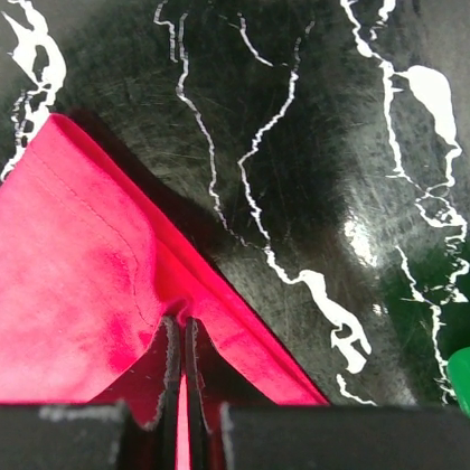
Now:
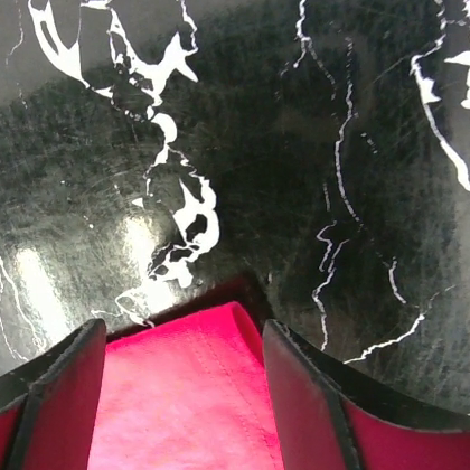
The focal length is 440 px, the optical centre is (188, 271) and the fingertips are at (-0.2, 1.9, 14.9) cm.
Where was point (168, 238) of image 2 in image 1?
[19, 87]
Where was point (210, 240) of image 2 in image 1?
[58, 71]
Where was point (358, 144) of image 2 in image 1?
out of view
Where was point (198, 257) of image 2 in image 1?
[56, 97]
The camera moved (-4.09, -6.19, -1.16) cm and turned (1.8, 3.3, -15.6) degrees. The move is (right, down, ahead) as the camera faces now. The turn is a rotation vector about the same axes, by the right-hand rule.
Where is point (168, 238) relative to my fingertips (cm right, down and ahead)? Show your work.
Match in image 1: (19, 87)
Lens distortion: small
With the camera's turn undone = (19, 87) rotated by (-1.8, -3.3, 15.6) degrees = (47, 57)
Disparity in y = 57 - 238 = -181 px
Pixels from centre = 57 - 271 = -214 px
Depth = (focal length * move down - pixels from centre * move ahead) / disparity = (440 * (-6.19) - (-214) * (-1.16)) / (-181) = (-2723.6 - 248.24) / (-181) = -2971.84 / (-181) = 16.4 cm
Right of the camera = (x - centre x) * depth / focal length = (168 - 188) * 16.4 / 440 = -0.7 cm
Down from the camera = (y - centre y) * depth / focal length = (238 - 271) * 16.4 / 440 = -1.2 cm
From the fingertips = (right, down, depth) - fingertips = (-0.7, -1.2, 16.4) - (-0.2, 1.9, 14.9) = (-0.5, -3.1, 1.5) cm
Between the fingers? no
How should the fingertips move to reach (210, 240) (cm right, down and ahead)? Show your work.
Match in image 1: (58, 71)
Lens distortion: small
With the camera's turn undone = (58, 71) rotated by (-1.8, -3.3, 15.6) degrees = (90, 54)
Disparity in y = 54 - 240 = -186 px
Pixels from centre = 54 - 271 = -217 px
Depth = (focal length * move down - pixels from centre * move ahead) / disparity = (440 * (-6.19) - (-217) * (-1.16)) / (-186) = (-2723.6 - 251.72) / (-186) = -2975.32 / (-186) = 16.0 cm
Right of the camera = (x - centre x) * depth / focal length = (210 - 188) * 16.0 / 440 = 0.8 cm
Down from the camera = (y - centre y) * depth / focal length = (240 - 271) * 16.0 / 440 = -1.1 cm
From the fingertips = (right, down, depth) - fingertips = (0.8, -1.1, 16.0) - (-0.2, 1.9, 14.9) = (1.0, -3.0, 1.1) cm
Between the fingers? no
